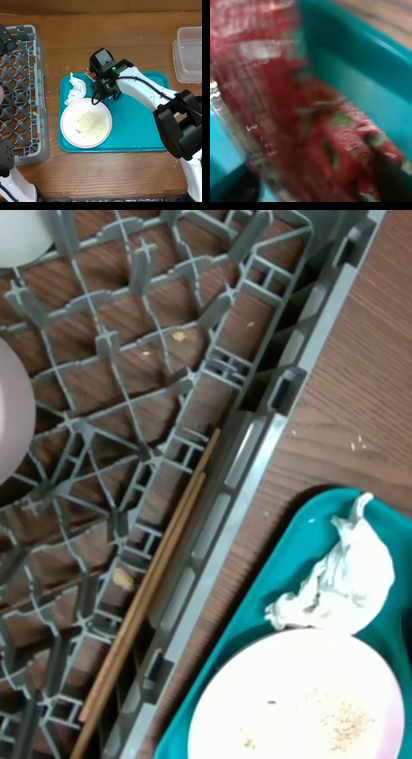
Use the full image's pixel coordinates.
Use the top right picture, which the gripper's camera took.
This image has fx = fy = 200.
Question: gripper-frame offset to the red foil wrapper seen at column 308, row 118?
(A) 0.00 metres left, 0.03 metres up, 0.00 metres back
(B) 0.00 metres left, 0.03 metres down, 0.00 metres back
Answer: A

